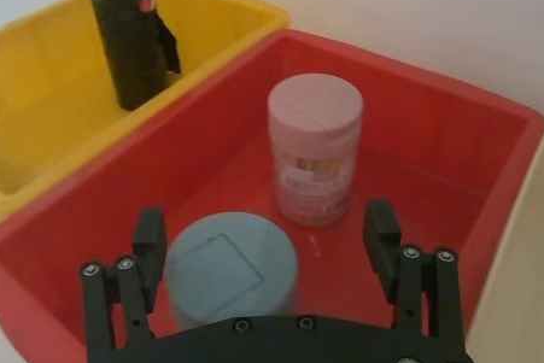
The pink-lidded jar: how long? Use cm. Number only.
8.8
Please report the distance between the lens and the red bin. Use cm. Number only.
29.4
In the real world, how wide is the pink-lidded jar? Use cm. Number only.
4.5
